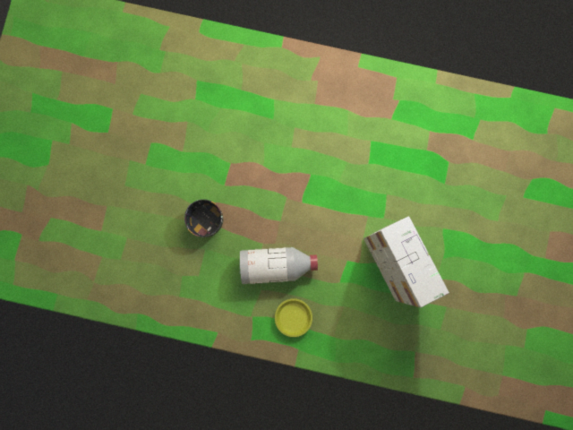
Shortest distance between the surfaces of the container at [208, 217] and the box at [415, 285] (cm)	27.2 centimeters
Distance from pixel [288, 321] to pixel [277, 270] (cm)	11.5 centimeters
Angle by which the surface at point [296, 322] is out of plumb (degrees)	90 degrees
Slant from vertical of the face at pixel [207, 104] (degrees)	90 degrees
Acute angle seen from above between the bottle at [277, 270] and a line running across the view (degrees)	4 degrees
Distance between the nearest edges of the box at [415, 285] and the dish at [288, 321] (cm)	15.4 centimeters
